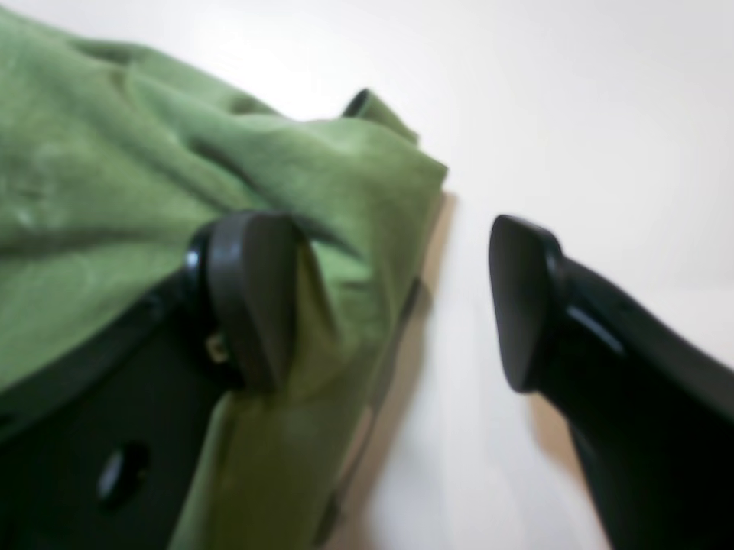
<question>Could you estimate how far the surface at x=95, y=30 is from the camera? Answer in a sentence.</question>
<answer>The image puts the surface at x=95, y=30 at a depth of 16.2 cm.</answer>
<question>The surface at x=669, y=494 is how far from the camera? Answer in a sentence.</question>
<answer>Measured from the camera, the surface at x=669, y=494 is 5.8 cm away.</answer>
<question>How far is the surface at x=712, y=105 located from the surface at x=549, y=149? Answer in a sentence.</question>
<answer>The actual distance between the surface at x=712, y=105 and the surface at x=549, y=149 is close to 6.0 cm.</answer>
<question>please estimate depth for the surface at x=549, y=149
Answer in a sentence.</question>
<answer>The camera sees the surface at x=549, y=149 at a depth of 14.3 cm.</answer>
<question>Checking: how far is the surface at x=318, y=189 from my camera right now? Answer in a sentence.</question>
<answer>In this image, the depth of the surface at x=318, y=189 is roughly 10.7 cm.</answer>
